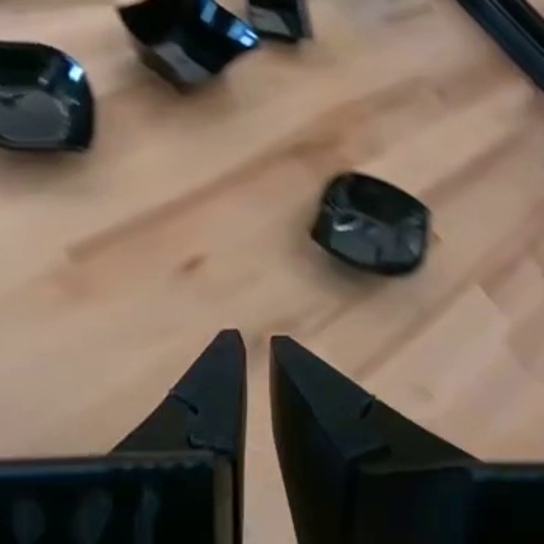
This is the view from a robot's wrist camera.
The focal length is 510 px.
The approach depth from the fingertips to the small dark plate at x=22, y=89 is about 24.7 centimeters.
The distance separating the glossy dark dish at x=189, y=35 from the fingertips is 37.4 centimeters.
In the gripper's camera frame, the direction toward the small dark plate at x=22, y=89 is up.
For alignment with the small dark plate at x=22, y=89, the direction of travel is left.
